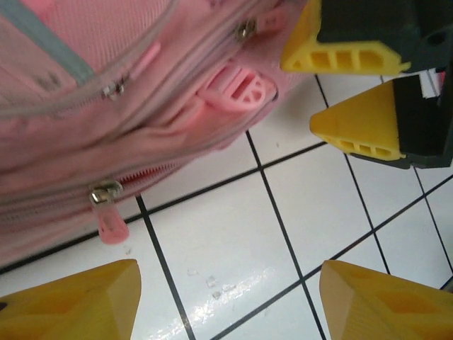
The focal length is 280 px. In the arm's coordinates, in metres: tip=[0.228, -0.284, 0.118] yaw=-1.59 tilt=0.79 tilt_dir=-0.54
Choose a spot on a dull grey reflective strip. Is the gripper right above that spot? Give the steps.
Dull grey reflective strip: pixel (21, 20)
Where the gripper would land: (156, 251)
Error right in the picture ≈ -0.076 m
Error up in the picture ≈ 0.097 m
Picture right, in the arm's axes = (cos(yaw), sin(yaw)) = (cos(-1.59), sin(-1.59)) = (-0.019, -1.000)
Picture up, in the arm's axes = (-sin(yaw), cos(yaw)) = (1.000, -0.019)
Move = error right × picture right + error up × picture up = -0.076 × (-0.019, -1.000) + 0.097 × (1.000, -0.019) = (0.098, 0.074) m
Target = tip + move = (0.228, -0.284) + (0.098, 0.074) = (0.326, -0.210) m
Length of the move = √(0.098² + 0.074²) = 0.123 m
Lined up (within 0.02 m)? 0.123 ≥ 0.02, so no
